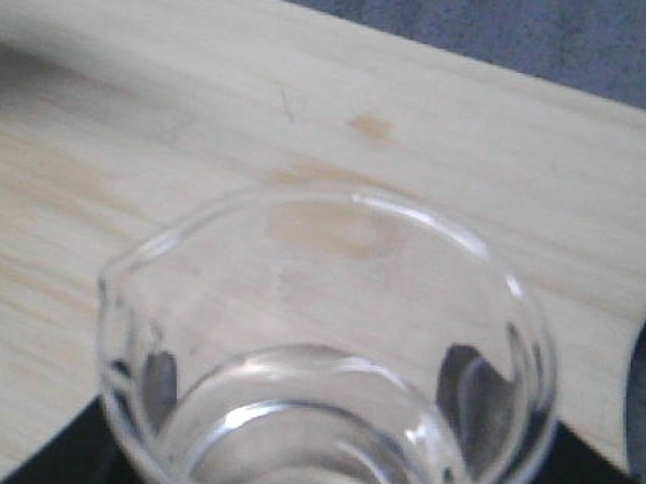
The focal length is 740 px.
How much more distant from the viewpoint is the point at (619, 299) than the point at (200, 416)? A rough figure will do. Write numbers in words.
Nine centimetres

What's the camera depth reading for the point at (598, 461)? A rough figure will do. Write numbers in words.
Eight centimetres

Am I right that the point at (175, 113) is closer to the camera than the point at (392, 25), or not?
Yes

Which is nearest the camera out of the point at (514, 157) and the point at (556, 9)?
The point at (514, 157)

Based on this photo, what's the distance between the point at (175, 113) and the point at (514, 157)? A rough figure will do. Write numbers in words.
Eleven centimetres

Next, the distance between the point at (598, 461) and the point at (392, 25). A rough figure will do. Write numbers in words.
Thirty centimetres

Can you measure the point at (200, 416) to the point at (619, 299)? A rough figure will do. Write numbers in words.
Thirteen centimetres

